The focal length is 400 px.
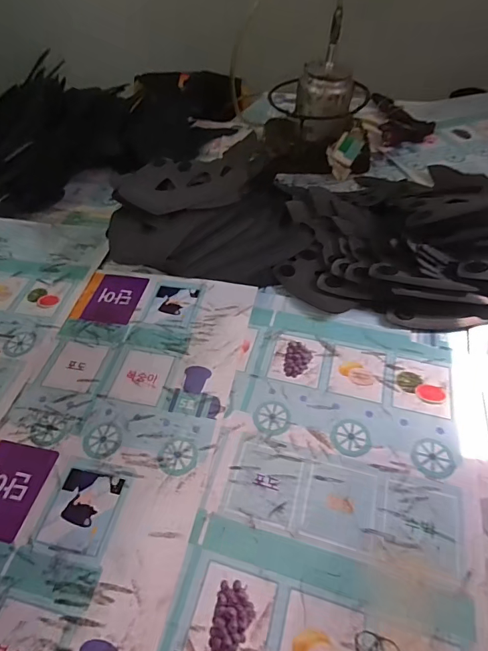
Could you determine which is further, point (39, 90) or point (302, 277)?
point (39, 90)

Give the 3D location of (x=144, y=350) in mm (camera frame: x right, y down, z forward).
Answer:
(-123, 30, 496)

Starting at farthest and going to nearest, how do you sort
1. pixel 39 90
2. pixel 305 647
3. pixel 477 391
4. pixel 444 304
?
pixel 39 90 > pixel 444 304 > pixel 477 391 > pixel 305 647

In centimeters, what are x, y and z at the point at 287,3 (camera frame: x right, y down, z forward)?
(7.3, -54.1, 65.0)

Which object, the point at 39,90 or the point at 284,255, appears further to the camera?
the point at 39,90

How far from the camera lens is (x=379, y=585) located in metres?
0.339

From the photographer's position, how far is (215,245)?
58.2 cm

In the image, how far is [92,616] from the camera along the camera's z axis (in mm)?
327

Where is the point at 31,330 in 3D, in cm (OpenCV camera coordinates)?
(-28.4, 0.6, 53.2)

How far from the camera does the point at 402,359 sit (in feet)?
1.566

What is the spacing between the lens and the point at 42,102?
0.717 m

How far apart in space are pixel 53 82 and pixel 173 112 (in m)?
0.244

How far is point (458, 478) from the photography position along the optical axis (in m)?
0.389

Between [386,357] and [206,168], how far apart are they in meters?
0.385

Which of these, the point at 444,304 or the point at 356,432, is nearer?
the point at 356,432

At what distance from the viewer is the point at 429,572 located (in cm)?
34.3

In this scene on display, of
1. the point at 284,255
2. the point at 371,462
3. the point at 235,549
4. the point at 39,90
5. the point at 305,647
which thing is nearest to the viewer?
the point at 305,647

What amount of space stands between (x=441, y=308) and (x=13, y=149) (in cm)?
74.7

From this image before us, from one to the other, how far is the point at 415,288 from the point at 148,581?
0.428m

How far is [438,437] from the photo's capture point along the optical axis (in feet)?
1.355

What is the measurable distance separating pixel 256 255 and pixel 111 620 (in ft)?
1.468

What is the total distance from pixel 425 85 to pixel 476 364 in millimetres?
2198

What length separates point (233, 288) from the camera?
21.84 inches
